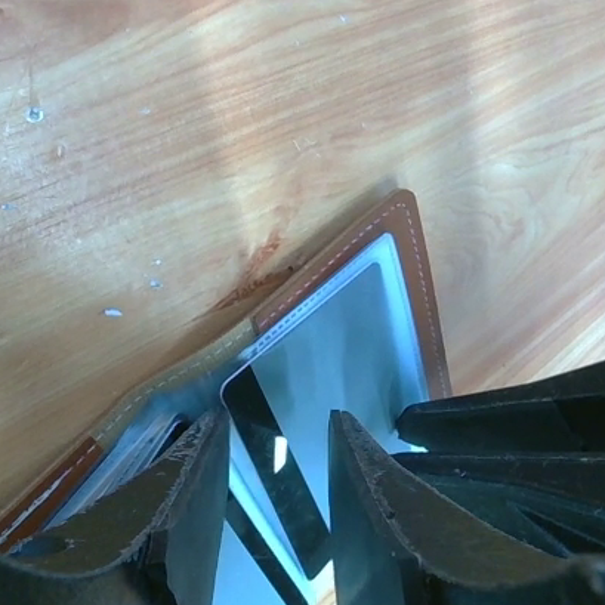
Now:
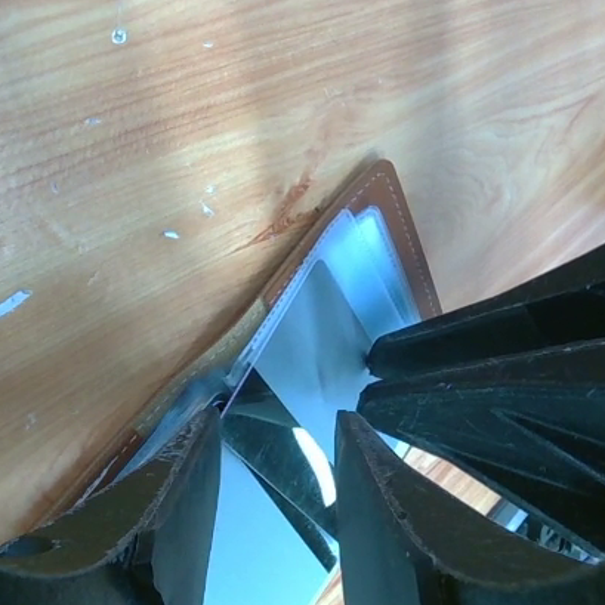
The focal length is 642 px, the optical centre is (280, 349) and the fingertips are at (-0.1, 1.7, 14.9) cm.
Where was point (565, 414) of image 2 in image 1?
[576, 520]
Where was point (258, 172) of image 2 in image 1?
[215, 237]
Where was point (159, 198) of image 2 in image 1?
[94, 277]
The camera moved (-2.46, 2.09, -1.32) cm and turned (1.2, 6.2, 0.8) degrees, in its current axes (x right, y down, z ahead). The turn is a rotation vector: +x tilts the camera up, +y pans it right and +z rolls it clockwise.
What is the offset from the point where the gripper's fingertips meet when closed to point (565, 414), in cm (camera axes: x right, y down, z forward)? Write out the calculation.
In image 1: (576, 520)
Lens distortion: small
With the camera's turn undone = (576, 520) rotated by (-1.2, -6.2, -0.8) degrees = (499, 523)
Shift in y = 523 − 414 = 109 px
Pixels from centre = 523 − 349 = 174 px
Depth = (focal length × move down − pixels from centre × move ahead) / shift = (642 × 2.09 − 174 × (-1.32)) / 109 = (1341.78 − (-229.68)) / 109 = 1571.46 / 109 = 14.4 cm
Right of the camera = (x − centre x) × depth / focal length = (565 − 280) × 14.4 / 642 = 6.4 cm
Down from the camera = (y − centre y) × depth / focal length = (414 − 349) × 14.4 / 642 = 1.5 cm
From the fingertips = (right, down, depth) − fingertips = (6.4, 1.5, 14.4) − (-0.1, 1.7, 14.9) = (6.5, -0.2, -0.5) cm
Would closing now pinch that exact spot? no
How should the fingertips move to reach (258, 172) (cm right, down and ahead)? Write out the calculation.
In image 1: (215, 237)
Lens distortion: small
With the camera's turn undone = (215, 237) rotated by (-1.2, -6.2, -0.8) degrees = (143, 250)
Shift in x = 143 − 258 = -115 px
Pixels from centre = 143 − 280 = -137 px
Depth = (focal length × move right − pixels from centre × move ahead) / shift = (642 × (-2.46) − (-137) × (-1.32)) / (-115) = (-1579.32 − 180.84) / (-115) = -1760.16 / (-115) = 15.3 cm
Right of the camera = (x − centre x) × depth / focal length = (258 − 280) × 15.3 / 642 = -0.5 cm
Down from the camera = (y − centre y) × depth / focal length = (172 − 349) × 15.3 / 642 = -4.2 cm
From the fingertips = (right, down, depth) − fingertips = (-0.5, -4.2, 15.3) − (-0.1, 1.7, 14.9) = (-0.4, -5.9, 0.4) cm
Would closing now pinch that exact spot? no
